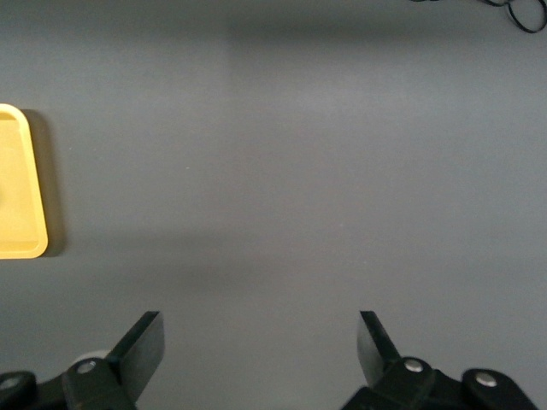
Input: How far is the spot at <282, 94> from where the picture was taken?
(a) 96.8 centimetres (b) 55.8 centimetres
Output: (b)
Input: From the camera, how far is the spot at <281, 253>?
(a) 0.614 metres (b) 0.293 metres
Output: (a)
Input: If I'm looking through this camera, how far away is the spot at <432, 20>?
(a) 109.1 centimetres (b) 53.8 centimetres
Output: (b)
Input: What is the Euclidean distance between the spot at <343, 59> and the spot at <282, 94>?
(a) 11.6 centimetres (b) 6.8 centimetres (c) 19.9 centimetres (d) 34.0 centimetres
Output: (a)
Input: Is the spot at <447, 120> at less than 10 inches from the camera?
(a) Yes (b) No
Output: (b)
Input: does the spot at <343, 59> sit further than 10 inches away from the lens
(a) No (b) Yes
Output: (b)
